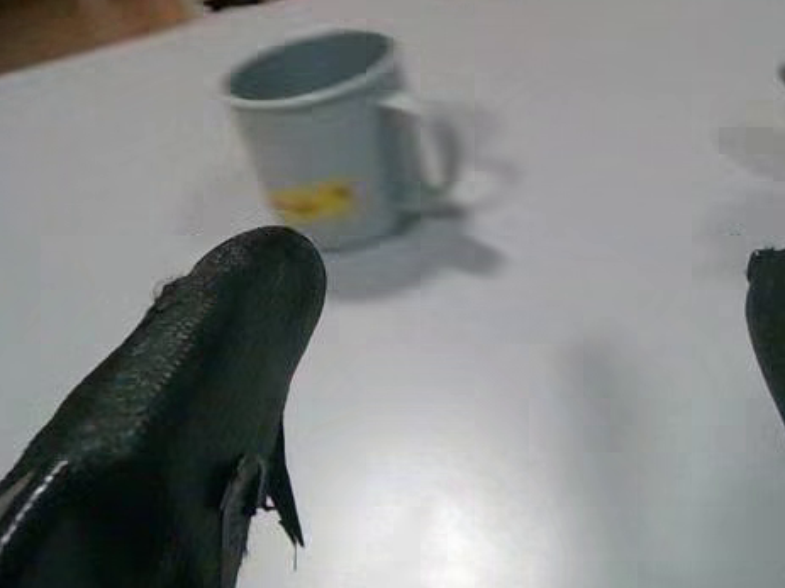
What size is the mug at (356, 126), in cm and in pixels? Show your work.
Real span ≈ 7.8 cm
Edges: (258, 176), (414, 98)
Span in pixels = √((414 - 258)² + (176 - 98)²) = 174 px
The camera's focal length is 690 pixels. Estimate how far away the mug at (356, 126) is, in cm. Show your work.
Distance = focal length · real span / span in pixels = 690 · 7.8 / 174 = 30.9 cm
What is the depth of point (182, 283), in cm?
7.4
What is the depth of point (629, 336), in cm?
25.7
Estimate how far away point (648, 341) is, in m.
0.253
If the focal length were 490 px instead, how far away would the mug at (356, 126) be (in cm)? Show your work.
Distance = focal length · real span / span in pixels = 490 · 7.8 / 174 = 22.0 cm
